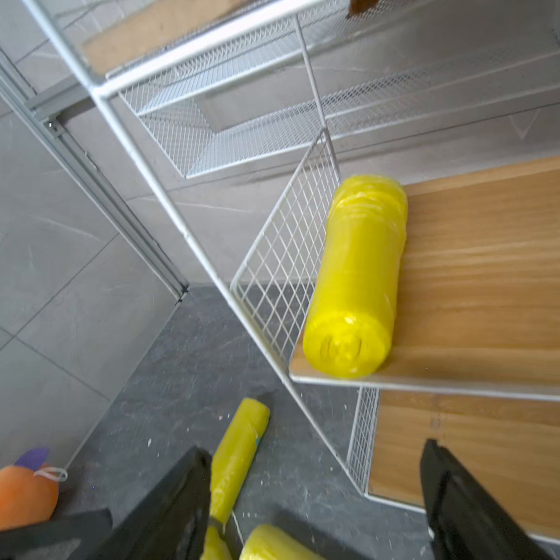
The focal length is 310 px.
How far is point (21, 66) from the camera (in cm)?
51.8
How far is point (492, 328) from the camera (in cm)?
17.1
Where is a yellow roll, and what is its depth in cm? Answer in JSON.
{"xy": [349, 329], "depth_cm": 15.4}
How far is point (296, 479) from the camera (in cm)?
39.7
